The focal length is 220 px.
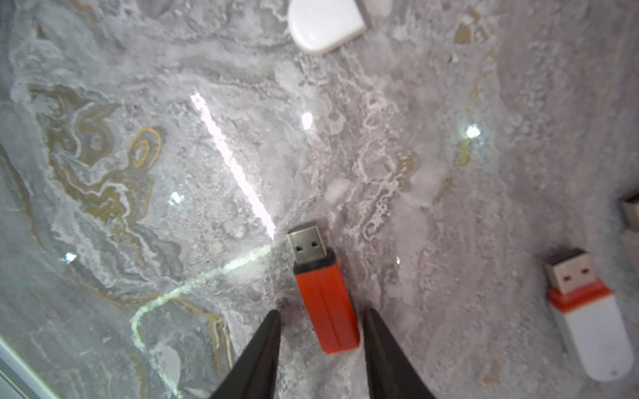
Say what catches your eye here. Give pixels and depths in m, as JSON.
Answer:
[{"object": "orange drive", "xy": [323, 290], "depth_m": 0.084}]

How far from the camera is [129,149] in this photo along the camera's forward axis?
0.084 m

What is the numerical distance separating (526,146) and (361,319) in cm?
8.6

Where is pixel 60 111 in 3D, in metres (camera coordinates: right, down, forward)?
(-0.095, -0.029, 0.081)

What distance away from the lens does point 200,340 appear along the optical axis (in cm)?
10.5

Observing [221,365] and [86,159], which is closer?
[86,159]

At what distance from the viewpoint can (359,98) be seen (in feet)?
0.245

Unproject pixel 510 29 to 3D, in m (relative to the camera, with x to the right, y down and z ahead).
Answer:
(0.058, -0.047, 0.068)

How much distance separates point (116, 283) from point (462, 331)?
152 mm

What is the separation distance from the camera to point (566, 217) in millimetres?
81

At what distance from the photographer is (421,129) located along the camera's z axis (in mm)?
76

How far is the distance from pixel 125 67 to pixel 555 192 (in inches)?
6.10

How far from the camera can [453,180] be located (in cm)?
8.0

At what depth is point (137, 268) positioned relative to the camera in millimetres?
97

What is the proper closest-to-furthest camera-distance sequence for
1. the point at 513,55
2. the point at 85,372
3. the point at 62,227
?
1. the point at 513,55
2. the point at 62,227
3. the point at 85,372

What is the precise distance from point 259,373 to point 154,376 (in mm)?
87

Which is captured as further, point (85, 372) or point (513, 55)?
point (85, 372)

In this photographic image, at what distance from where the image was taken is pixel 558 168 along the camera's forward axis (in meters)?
0.077
